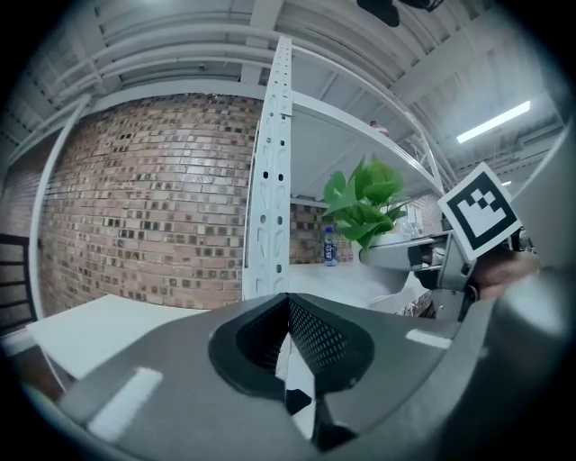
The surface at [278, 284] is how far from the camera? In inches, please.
Approximately 6.3 inches.
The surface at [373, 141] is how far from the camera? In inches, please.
Approximately 11.2 inches.
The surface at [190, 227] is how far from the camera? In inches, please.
Approximately 26.0 inches.
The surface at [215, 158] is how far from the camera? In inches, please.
Approximately 29.4 inches.
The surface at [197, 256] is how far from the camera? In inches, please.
Approximately 25.8 inches.
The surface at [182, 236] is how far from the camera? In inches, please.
Approximately 25.2 inches.
